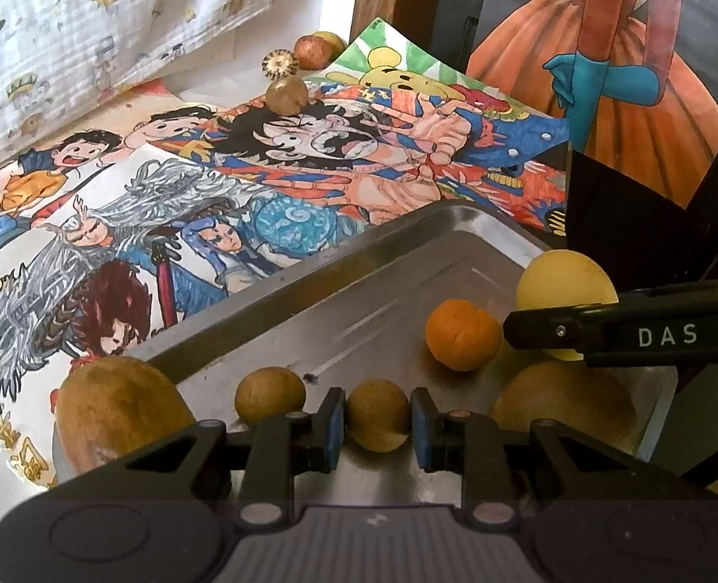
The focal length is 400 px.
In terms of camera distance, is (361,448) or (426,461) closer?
(426,461)

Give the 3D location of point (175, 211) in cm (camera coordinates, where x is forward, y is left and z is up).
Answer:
(25.6, 13.0, 5.7)

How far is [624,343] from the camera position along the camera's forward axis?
113 millimetres

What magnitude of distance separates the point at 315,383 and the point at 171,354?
0.068m

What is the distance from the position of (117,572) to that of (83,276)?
0.209 meters

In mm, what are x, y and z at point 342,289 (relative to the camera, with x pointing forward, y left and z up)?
(218, 9, 1)

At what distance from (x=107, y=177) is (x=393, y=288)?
0.254 metres

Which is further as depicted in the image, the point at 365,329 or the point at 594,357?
the point at 365,329

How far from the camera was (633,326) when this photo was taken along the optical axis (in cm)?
10.9

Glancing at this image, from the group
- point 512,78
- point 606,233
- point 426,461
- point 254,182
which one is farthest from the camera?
point 606,233

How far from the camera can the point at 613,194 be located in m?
0.734

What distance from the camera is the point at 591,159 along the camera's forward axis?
28.44 inches

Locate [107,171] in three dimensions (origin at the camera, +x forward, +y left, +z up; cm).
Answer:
(28.0, 21.7, 10.4)

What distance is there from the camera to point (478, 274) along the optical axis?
242mm

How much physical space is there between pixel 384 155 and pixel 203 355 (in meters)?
0.258

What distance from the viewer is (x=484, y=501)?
6.2cm

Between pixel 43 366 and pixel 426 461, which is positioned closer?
pixel 426 461

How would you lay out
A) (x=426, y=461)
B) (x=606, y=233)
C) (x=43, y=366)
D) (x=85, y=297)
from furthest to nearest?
1. (x=606, y=233)
2. (x=85, y=297)
3. (x=43, y=366)
4. (x=426, y=461)

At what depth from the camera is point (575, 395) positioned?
13.4 cm

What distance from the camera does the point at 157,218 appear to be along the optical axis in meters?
0.248

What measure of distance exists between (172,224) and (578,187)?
0.825 metres

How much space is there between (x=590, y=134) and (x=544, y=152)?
0.484 metres

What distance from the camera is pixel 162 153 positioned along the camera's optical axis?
302 millimetres
